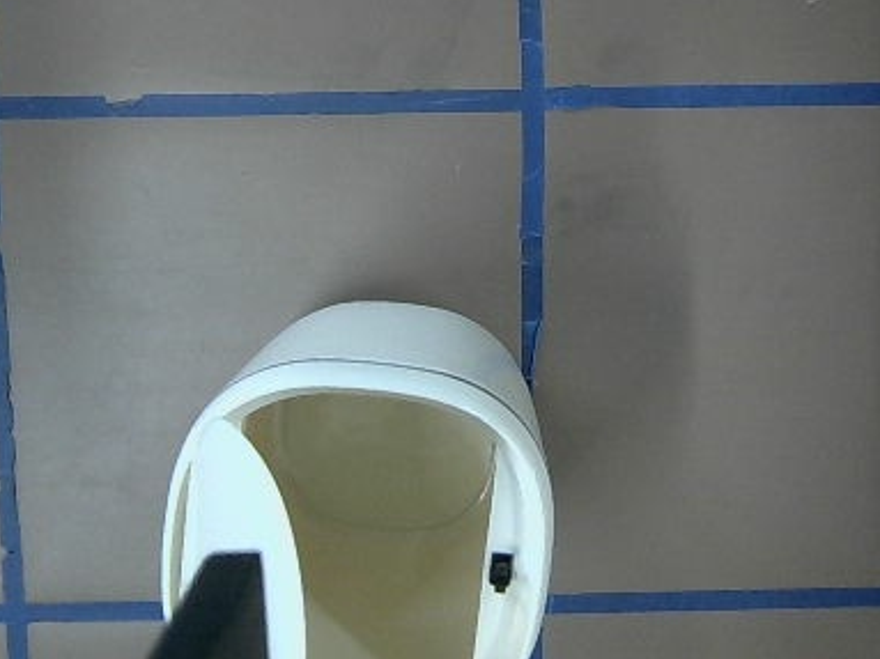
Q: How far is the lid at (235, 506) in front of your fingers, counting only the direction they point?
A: 16.1 cm.
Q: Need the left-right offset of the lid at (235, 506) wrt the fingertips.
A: 9.5 cm to the left.
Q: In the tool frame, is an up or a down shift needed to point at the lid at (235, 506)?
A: Down.
